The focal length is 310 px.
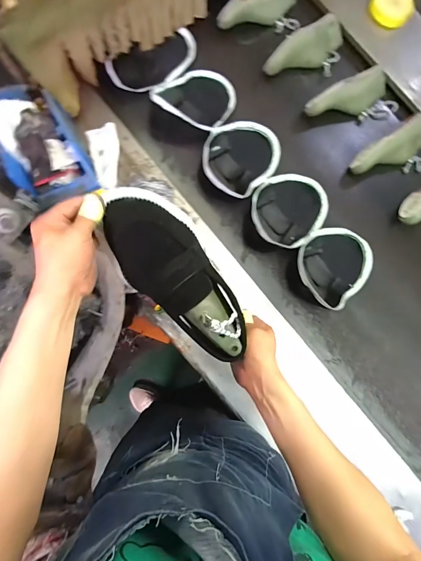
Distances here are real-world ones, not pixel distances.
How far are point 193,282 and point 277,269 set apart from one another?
0.449m

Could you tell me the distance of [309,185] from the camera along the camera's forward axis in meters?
0.810

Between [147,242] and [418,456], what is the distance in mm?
843

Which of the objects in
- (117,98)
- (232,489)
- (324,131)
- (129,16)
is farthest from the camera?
(324,131)

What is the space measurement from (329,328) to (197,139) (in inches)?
23.21

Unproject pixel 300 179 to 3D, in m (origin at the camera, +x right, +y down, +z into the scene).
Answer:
(0.235, -0.265, 0.803)

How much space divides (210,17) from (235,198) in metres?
0.507

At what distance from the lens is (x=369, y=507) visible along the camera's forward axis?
13.46 inches

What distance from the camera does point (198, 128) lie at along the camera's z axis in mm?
768

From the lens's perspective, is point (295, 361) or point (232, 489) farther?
point (295, 361)

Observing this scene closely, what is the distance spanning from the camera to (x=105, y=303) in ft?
2.305

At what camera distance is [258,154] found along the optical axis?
31.89 inches

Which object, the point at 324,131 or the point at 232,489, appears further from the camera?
the point at 324,131

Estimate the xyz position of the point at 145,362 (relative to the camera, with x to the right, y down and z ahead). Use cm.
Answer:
(-28.6, 36.3, 135.6)

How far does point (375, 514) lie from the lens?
33.8cm

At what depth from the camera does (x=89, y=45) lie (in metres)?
0.673

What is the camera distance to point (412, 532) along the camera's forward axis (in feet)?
2.262

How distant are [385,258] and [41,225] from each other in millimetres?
819

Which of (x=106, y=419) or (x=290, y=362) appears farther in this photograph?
(x=106, y=419)

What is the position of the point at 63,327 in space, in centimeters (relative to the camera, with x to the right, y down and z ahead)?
(-16.1, 5.1, 33.6)

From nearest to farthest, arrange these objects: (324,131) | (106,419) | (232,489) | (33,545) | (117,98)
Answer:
(232,489), (33,545), (117,98), (324,131), (106,419)

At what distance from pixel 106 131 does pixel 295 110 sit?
1.677 ft

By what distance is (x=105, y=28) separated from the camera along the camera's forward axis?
666 mm
